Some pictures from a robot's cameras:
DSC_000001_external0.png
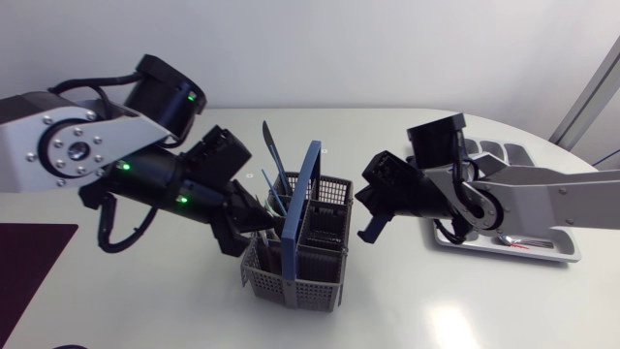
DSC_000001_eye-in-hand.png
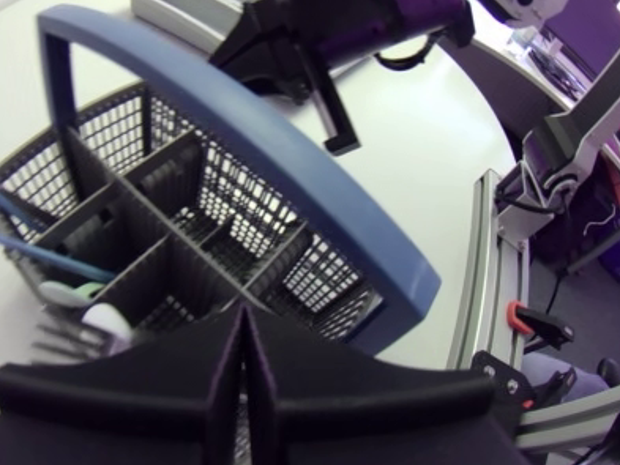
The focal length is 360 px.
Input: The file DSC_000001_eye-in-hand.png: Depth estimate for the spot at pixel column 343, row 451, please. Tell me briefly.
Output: Roughly 3.9 cm from the viewpoint.
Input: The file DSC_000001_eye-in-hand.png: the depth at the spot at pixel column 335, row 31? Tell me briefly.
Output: Depth: 18.7 cm.
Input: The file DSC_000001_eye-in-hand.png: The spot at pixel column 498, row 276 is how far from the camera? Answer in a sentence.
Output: I'd say 36.8 cm.
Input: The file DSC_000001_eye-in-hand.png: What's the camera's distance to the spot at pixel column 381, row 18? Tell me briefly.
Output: Depth: 18.3 cm.
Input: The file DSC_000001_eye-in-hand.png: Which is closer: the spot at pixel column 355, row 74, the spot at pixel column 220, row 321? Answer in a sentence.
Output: Pretty sure it's the spot at pixel column 220, row 321.
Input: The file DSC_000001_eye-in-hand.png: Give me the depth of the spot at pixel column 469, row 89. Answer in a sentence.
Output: Its depth is about 67.4 cm.
